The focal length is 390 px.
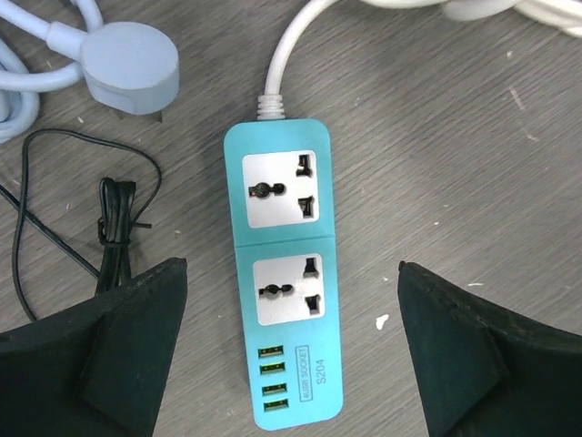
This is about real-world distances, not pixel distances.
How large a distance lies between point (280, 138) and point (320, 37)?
0.064 metres

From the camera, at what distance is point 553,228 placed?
0.247 meters

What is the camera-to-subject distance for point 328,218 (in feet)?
0.616

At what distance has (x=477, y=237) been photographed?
23.9cm

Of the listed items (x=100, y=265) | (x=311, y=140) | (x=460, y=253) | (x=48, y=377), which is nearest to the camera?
(x=48, y=377)

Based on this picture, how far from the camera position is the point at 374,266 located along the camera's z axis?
0.757 feet

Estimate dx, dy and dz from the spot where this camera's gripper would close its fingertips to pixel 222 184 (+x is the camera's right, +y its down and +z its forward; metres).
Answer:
(-0.036, -0.037, 0.057)

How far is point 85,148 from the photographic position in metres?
0.191

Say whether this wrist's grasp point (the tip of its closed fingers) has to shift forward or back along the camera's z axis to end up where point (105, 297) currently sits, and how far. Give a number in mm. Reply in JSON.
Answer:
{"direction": "back", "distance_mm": 44}

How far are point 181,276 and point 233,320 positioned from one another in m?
0.087

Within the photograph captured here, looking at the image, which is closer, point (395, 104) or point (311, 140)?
point (311, 140)

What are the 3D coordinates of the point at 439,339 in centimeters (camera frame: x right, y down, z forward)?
(4.0, 3.3, 10.5)

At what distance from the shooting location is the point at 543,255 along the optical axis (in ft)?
0.820

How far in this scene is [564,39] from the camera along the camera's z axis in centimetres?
22.3

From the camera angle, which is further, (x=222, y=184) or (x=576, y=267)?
(x=576, y=267)

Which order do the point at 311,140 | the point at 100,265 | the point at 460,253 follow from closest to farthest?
the point at 311,140
the point at 100,265
the point at 460,253

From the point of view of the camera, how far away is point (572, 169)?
0.241m

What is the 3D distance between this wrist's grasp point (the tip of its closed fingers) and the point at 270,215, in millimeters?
40

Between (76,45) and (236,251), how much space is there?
0.344 ft

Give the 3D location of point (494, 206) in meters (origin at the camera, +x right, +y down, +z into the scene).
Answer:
(0.124, -0.007, 0.237)

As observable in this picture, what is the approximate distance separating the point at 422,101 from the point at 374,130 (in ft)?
0.104

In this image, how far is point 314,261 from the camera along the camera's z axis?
7.62 inches

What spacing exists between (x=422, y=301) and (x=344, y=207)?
10.6cm

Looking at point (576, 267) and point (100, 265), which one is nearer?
point (100, 265)

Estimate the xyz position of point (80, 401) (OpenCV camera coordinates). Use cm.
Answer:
(-4.1, 3.6, 7.7)

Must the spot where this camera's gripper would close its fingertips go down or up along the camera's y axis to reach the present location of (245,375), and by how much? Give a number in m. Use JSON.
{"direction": "down", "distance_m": 0.074}

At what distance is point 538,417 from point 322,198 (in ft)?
0.432
